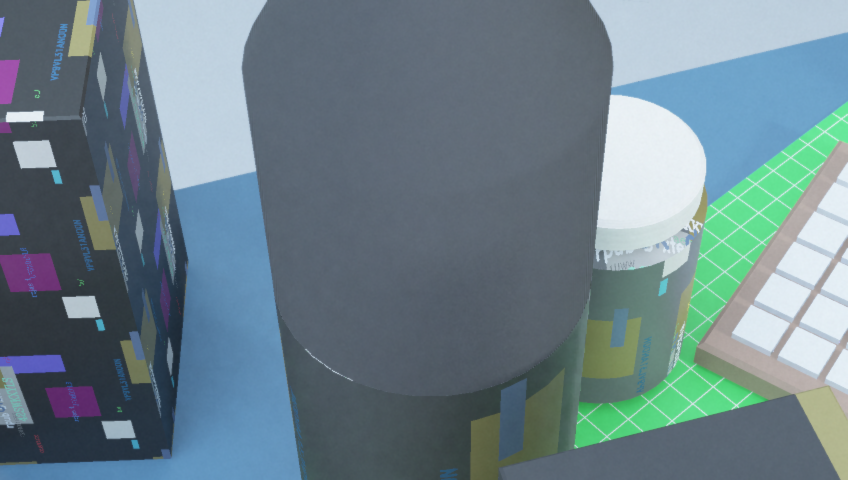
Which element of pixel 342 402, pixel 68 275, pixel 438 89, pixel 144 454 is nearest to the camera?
pixel 438 89

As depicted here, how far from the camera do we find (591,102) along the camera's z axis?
0.346 metres

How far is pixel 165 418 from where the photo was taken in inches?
21.80

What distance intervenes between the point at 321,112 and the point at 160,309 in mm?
235

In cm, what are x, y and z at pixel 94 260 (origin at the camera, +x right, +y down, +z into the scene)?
(-10.3, 0.6, 47.7)

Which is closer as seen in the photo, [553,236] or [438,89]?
[438,89]

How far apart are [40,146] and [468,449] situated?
5.89 inches

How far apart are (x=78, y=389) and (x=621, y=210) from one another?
196 millimetres

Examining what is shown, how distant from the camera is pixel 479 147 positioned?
331 millimetres

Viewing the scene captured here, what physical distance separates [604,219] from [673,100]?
20.0 cm

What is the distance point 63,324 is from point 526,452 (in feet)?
0.547

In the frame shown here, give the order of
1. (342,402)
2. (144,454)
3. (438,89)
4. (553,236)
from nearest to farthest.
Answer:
(438,89), (553,236), (342,402), (144,454)

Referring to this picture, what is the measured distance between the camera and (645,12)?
1.869 metres

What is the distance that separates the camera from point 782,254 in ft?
1.983

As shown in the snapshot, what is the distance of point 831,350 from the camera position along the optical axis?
570mm

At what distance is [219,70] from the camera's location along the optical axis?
1815 millimetres

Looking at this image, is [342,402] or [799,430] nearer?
[799,430]

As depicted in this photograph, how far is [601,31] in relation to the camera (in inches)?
14.12

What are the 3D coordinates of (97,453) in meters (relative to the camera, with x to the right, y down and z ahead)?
(-0.120, 0.078, 0.560)

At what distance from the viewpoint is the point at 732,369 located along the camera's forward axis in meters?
0.575

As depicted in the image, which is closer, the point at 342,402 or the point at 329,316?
the point at 329,316

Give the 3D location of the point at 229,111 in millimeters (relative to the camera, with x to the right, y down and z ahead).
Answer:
(-225, -149, 1770)
